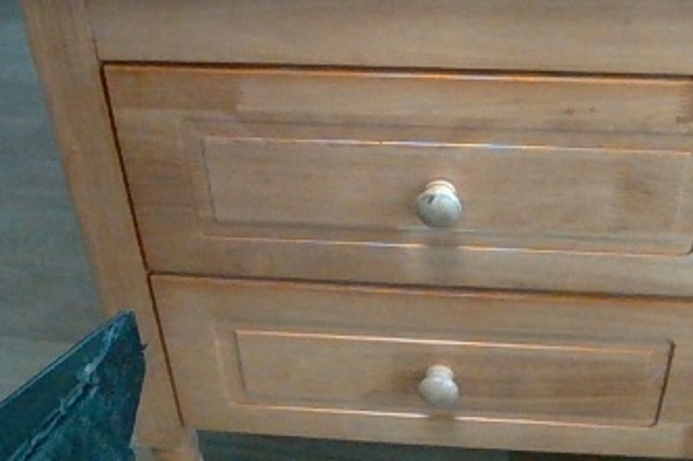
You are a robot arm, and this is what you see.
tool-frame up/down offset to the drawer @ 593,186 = Down by 183 millimetres
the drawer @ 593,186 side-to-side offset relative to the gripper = Right by 99 millimetres
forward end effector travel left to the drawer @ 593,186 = 316 millimetres
